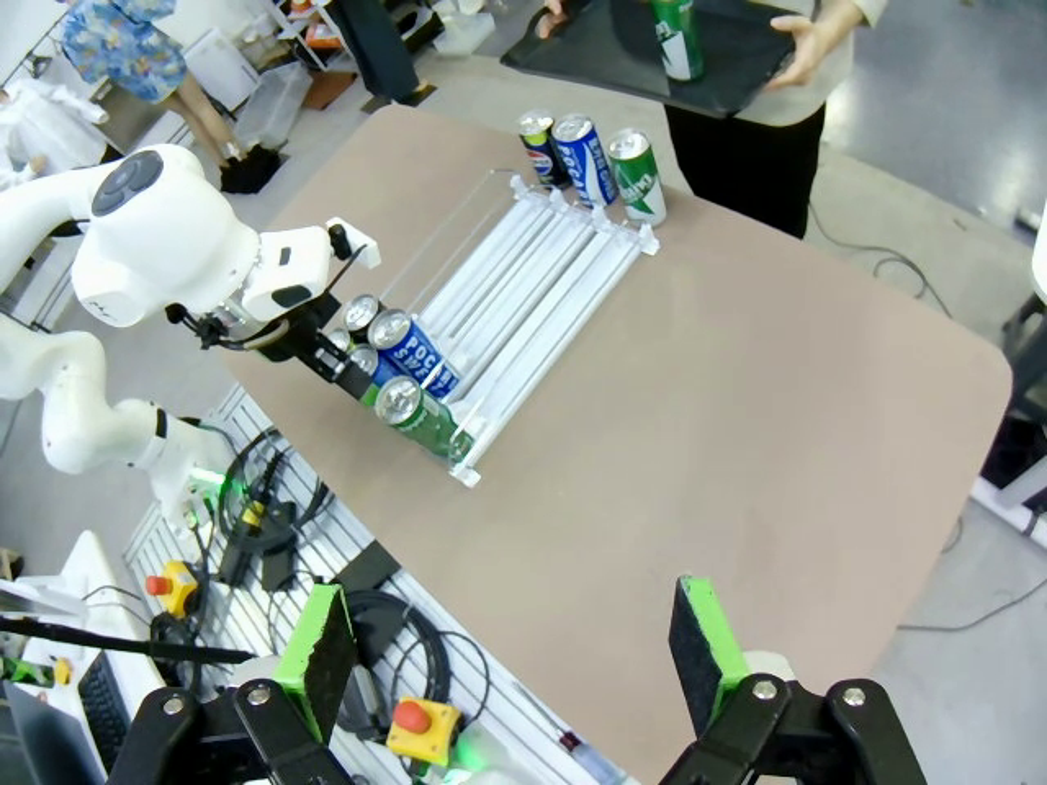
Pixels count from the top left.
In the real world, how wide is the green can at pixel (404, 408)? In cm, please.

Around 4.7 cm.

